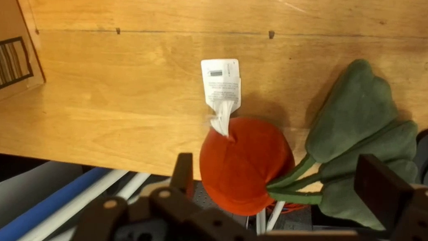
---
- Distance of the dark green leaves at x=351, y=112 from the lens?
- Close to 22 cm.
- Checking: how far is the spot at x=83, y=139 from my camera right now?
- About 34 cm.
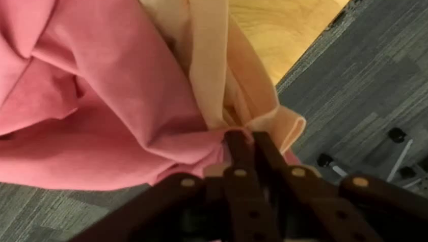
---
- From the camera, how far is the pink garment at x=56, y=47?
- Roughly 18 cm.
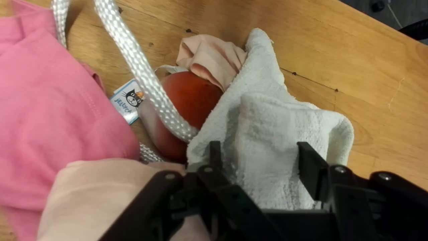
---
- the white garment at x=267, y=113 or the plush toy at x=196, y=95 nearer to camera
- Pretty sure it's the white garment.
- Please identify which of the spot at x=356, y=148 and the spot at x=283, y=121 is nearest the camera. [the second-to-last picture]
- The spot at x=283, y=121, I think.
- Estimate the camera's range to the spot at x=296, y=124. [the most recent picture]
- Looks like 17 cm.
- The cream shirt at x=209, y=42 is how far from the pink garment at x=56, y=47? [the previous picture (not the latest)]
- Straight line: 8 cm.
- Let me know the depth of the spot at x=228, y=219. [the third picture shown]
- The spot at x=228, y=219 sits about 9 cm away.
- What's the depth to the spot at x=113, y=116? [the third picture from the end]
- Estimated at 31 cm.
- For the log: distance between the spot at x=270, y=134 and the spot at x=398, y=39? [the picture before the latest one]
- 160 cm or so.
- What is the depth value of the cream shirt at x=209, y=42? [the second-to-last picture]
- It's roughly 17 cm from the lens.
